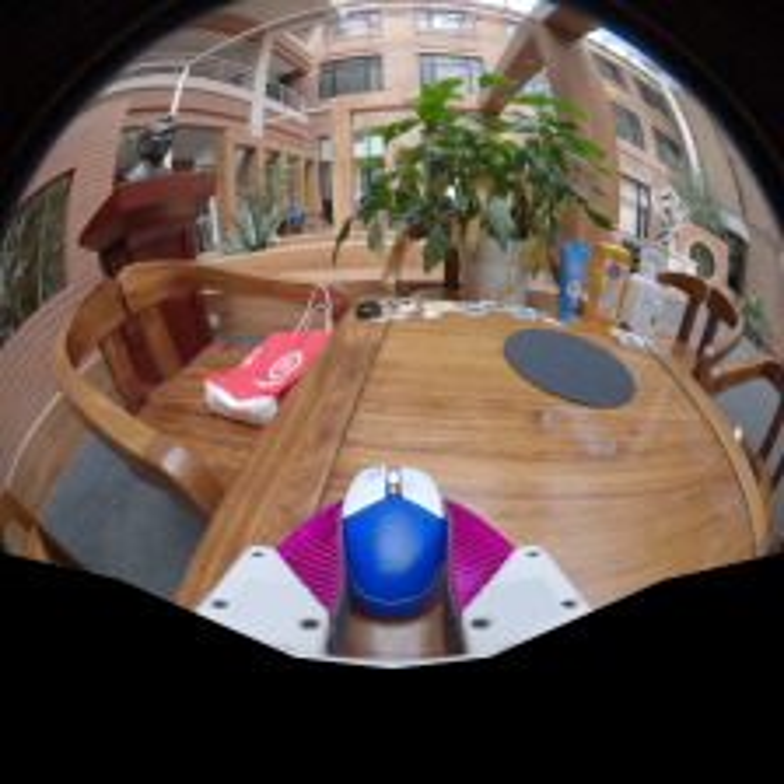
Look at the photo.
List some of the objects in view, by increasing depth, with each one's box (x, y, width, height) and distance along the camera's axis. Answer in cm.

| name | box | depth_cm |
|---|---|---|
| round black mat | [504, 329, 133, 81] | 37.5 |
| blue tube | [556, 242, 32, 80] | 45.5 |
| orange bottle | [584, 231, 46, 101] | 47.0 |
| small black object | [357, 301, 25, 17] | 50.6 |
| red tote bag | [206, 287, 126, 137] | 53.2 |
| wooden chair | [52, 262, 263, 256] | 73.0 |

